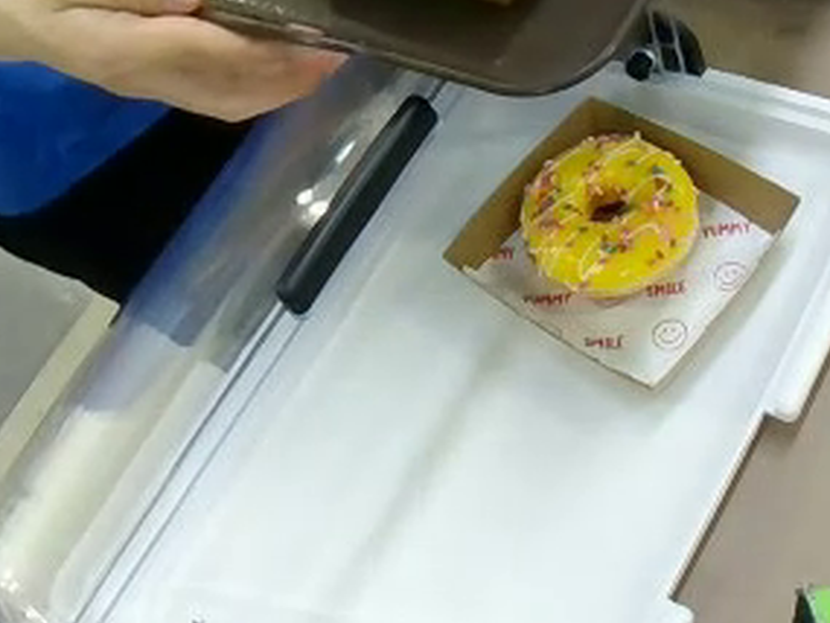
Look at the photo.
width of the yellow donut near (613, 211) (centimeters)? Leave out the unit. 9.1
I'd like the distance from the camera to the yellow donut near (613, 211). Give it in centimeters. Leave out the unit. 54.6
